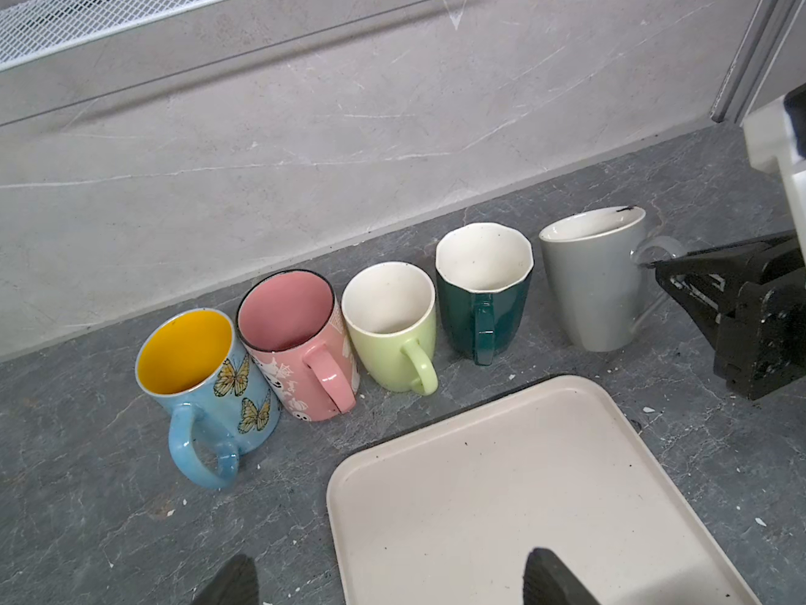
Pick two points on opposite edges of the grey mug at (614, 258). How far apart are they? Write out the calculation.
Real size ≈ 10.7 cm
Edges: (601, 208), (635, 332)
Size in the image = sqrt((635 - 601)^2 + (332 - 208)^2) = 129 px
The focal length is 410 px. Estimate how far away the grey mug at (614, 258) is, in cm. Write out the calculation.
Depth = focal length * real size / size in the image = 410 * 10.7 / 129 = 34.0 cm
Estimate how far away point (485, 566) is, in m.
0.32
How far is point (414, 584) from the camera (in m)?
0.32
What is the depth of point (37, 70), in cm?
39.5
